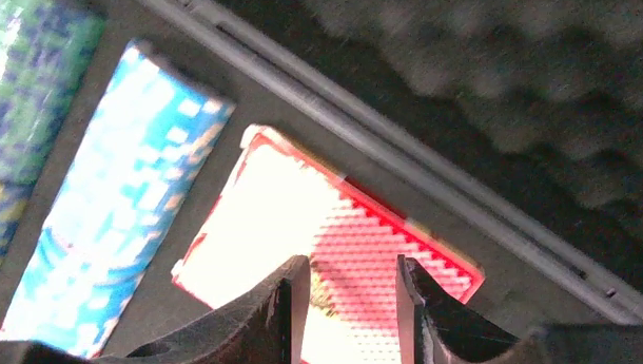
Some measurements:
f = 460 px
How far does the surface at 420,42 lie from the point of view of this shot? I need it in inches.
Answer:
The distance from the camera to the surface at 420,42 is 5.4 inches.
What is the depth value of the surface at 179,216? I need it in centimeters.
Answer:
The surface at 179,216 sits 17.3 centimeters from the camera.
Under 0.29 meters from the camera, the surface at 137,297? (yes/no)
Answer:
yes
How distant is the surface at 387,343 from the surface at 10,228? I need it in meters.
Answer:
The Euclidean distance from the surface at 10,228 to the surface at 387,343 measures 0.151 meters.
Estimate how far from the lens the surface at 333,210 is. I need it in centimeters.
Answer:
From where the picture was taken, the surface at 333,210 is about 15.2 centimeters away.
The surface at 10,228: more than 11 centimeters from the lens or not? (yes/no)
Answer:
yes
